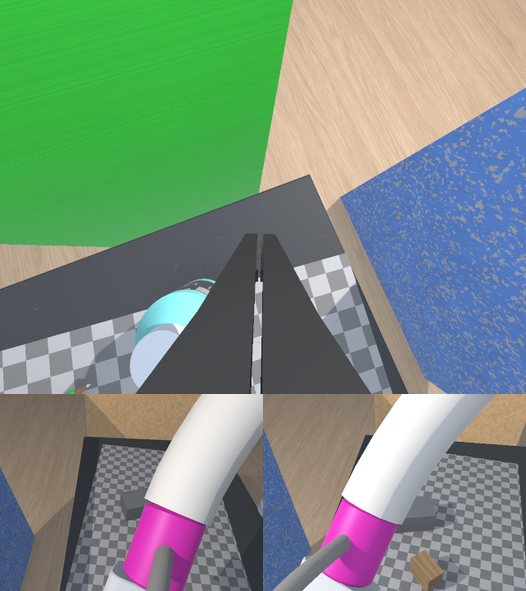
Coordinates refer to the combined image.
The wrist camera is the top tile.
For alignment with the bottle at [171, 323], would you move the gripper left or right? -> left
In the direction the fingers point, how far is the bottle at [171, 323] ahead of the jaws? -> 5 millimeters
